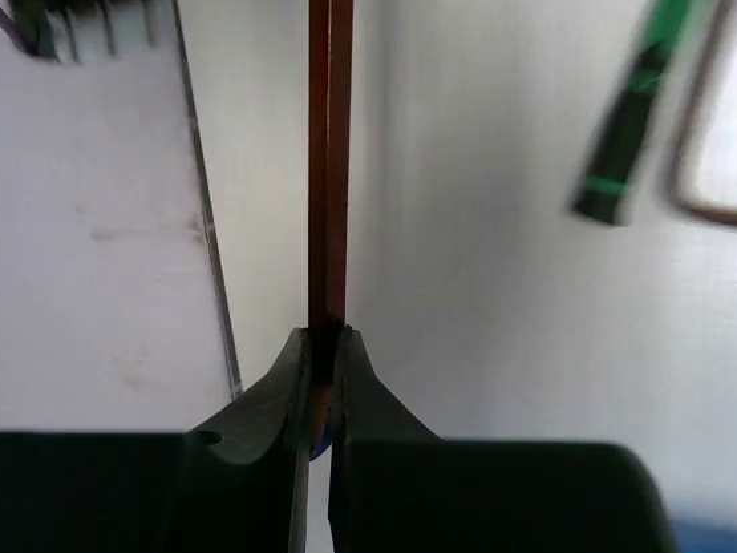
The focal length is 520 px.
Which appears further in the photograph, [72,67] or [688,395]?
[72,67]

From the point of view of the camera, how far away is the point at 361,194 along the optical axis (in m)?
0.244

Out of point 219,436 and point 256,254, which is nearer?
point 219,436

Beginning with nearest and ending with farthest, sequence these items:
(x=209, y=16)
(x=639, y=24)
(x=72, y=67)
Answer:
(x=639, y=24), (x=209, y=16), (x=72, y=67)

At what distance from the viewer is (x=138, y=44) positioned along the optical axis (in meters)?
0.273

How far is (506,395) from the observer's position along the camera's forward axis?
0.788 ft

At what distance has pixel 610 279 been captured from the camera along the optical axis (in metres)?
0.210

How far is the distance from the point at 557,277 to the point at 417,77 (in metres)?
0.102

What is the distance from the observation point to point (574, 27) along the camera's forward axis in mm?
194

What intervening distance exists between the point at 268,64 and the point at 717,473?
0.264 meters

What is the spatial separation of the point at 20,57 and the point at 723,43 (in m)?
0.362

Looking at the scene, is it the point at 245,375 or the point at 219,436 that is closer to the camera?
the point at 219,436

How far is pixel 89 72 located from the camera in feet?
0.955

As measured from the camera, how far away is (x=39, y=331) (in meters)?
0.372

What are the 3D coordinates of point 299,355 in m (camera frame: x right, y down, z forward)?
(-0.016, 0.018, 0.118)

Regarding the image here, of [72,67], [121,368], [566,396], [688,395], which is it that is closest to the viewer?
[688,395]

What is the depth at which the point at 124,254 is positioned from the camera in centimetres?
31.6

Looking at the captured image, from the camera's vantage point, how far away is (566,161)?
8.12 inches

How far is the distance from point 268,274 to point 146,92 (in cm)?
12.0

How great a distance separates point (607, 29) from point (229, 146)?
0.178 metres

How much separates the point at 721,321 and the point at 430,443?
0.685 feet

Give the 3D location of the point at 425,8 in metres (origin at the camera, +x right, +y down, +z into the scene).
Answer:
(0.023, -0.109, 0.213)

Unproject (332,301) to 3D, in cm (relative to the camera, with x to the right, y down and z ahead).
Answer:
(-0.9, 0.6, 13.1)
